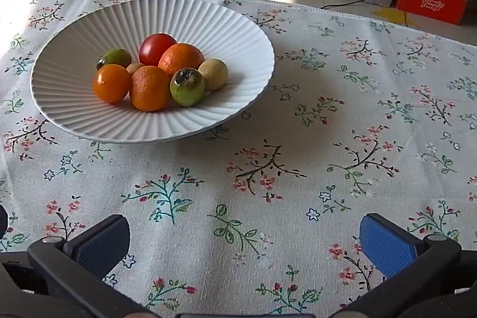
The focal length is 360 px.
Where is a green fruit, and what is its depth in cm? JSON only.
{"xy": [187, 86], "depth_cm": 25.9}
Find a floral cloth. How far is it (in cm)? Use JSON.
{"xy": [411, 127], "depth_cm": 30.8}
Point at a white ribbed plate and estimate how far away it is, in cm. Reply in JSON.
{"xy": [64, 68], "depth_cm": 28.8}
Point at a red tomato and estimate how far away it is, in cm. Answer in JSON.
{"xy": [155, 44], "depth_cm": 31.0}
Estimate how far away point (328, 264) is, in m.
0.213
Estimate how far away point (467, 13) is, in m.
1.208
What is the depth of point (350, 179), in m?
0.260
